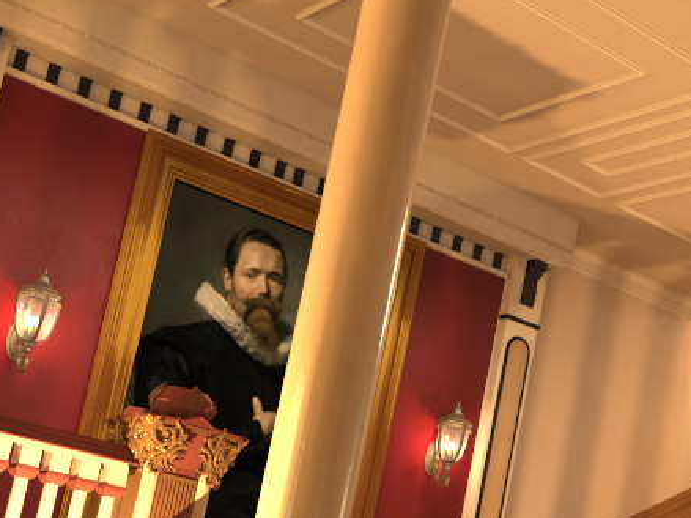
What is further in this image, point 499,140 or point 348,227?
point 499,140

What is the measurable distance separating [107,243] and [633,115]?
381 centimetres

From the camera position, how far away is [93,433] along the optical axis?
9.77 meters

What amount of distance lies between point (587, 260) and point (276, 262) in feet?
11.5

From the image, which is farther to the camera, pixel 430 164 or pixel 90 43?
pixel 430 164

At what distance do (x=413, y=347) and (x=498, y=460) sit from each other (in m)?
1.26

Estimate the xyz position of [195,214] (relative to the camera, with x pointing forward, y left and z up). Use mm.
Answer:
(10495, 1082, 299)

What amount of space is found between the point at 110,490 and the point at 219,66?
16.1 feet

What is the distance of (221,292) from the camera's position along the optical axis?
1052 centimetres

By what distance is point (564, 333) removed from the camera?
41.6 feet

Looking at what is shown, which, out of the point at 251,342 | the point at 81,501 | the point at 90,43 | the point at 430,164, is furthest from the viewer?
the point at 430,164

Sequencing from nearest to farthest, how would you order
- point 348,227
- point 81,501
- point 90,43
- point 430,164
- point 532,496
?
point 348,227, point 81,501, point 90,43, point 430,164, point 532,496

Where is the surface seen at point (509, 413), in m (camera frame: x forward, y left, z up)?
(11.76, -1.43, -1.32)

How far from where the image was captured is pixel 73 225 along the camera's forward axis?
393 inches

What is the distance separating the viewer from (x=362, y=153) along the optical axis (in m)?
5.41

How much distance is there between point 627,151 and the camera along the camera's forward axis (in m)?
10.4

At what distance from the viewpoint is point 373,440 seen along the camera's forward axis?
36.2ft

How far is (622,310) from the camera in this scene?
13.1 metres

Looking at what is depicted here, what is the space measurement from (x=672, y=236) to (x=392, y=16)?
277 inches

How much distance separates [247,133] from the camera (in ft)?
34.7

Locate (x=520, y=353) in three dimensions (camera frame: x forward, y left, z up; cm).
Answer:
(1191, -153, -81)

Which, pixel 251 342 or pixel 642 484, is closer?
pixel 251 342

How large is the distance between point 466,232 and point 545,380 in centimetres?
174
